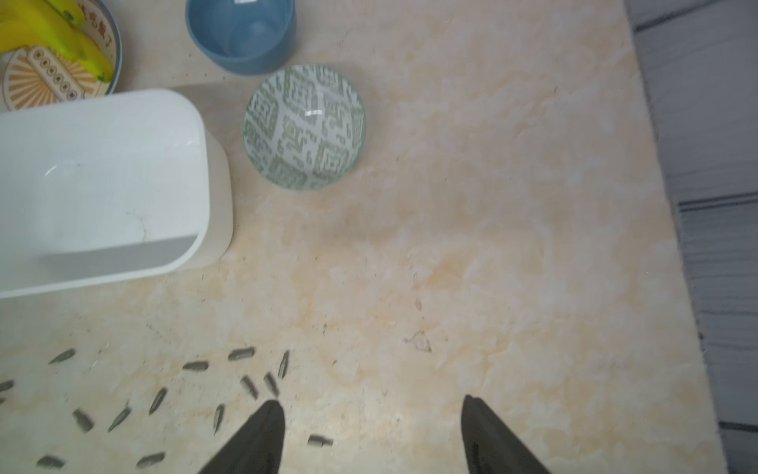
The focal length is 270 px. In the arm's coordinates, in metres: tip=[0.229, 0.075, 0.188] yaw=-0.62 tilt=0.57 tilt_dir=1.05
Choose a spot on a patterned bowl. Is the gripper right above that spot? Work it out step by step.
Patterned bowl: at (304, 124)
Where the gripper would land: (391, 320)
Offset right in the image ≈ -0.098 m
Offset up in the image ≈ 0.199 m
Image right, in the arm's axes = (cos(yaw), sin(yaw)) = (cos(-0.62), sin(-0.62)) = (0.814, -0.581)
Image up, in the arm's axes = (-sin(yaw), cos(yaw)) = (0.581, 0.814)
Move = offset right × image right + offset up × image up = -0.098 × (0.814, -0.581) + 0.199 × (0.581, 0.814) = (0.036, 0.219) m
New position = tip + move = (0.229, 0.075) + (0.036, 0.219) = (0.265, 0.294) m
Distance to move = √(0.036² + 0.219²) = 0.222 m
Lined up (within 0.02 m)? 0.222 ≥ 0.02, so no
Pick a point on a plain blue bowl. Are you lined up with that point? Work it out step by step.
Plain blue bowl: at (243, 32)
Where the gripper would land: (391, 320)
Offset right in the image ≈ -0.180 m
Offset up in the image ≈ 0.316 m
Image right, in the arm's axes = (cos(yaw), sin(yaw)) = (cos(-0.62), sin(-0.62)) = (0.814, -0.581)
Image up, in the arm's axes = (-sin(yaw), cos(yaw)) = (0.581, 0.814)
Move = offset right × image right + offset up × image up = -0.180 × (0.814, -0.581) + 0.316 × (0.581, 0.814) = (0.037, 0.362) m
New position = tip + move = (0.229, 0.075) + (0.037, 0.362) = (0.266, 0.437) m
Distance to move = √(0.037² + 0.362²) = 0.364 m
Lined up (within 0.02 m)? 0.364 ≥ 0.02, so no
